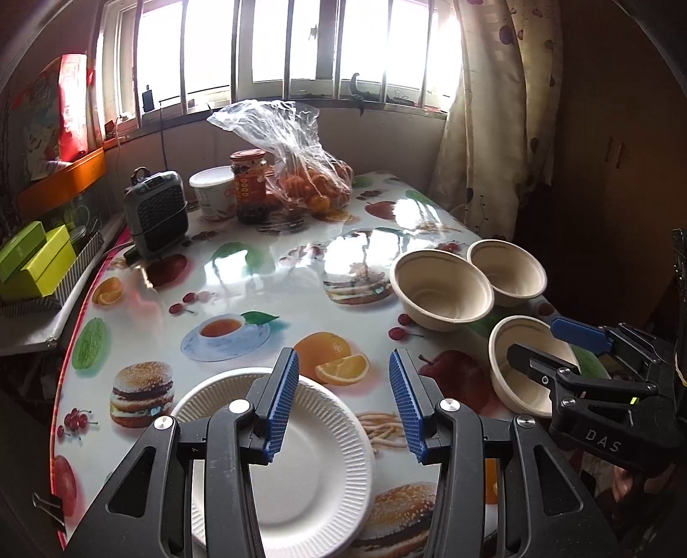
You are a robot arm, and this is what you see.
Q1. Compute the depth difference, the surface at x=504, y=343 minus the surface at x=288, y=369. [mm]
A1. 148

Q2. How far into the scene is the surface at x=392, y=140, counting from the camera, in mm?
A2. 700

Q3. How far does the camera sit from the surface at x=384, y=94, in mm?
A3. 616

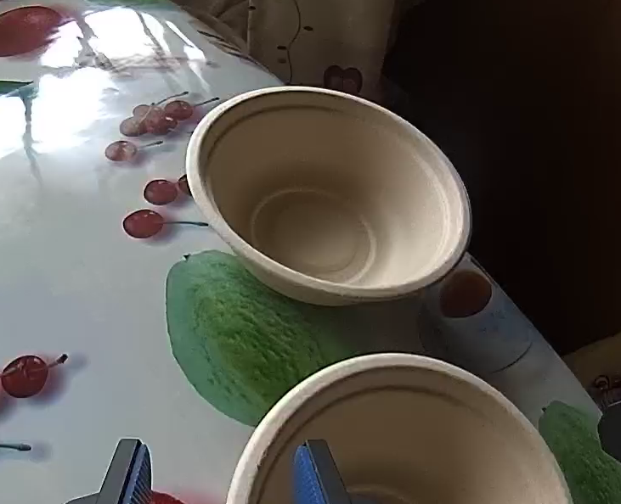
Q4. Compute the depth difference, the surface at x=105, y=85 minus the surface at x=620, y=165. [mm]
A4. -437

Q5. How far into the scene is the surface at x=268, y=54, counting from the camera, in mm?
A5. 515

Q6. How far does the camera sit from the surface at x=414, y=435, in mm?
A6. 185

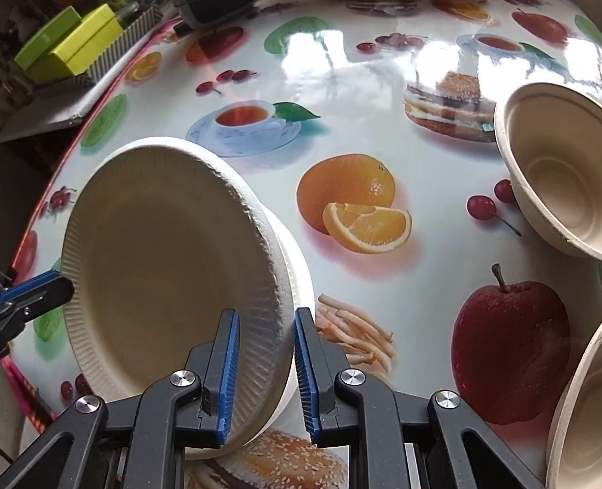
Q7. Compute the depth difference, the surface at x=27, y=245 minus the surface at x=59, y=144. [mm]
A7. -469

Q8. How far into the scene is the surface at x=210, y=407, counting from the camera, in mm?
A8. 70

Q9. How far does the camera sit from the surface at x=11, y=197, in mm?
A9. 735

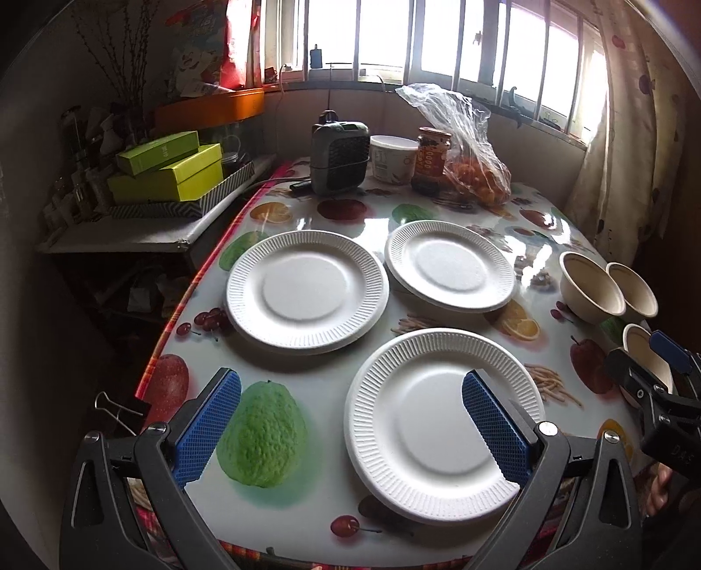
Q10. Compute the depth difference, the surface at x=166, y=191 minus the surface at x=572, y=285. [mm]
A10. 146

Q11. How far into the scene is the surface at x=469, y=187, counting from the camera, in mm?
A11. 485

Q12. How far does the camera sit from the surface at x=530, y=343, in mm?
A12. 246

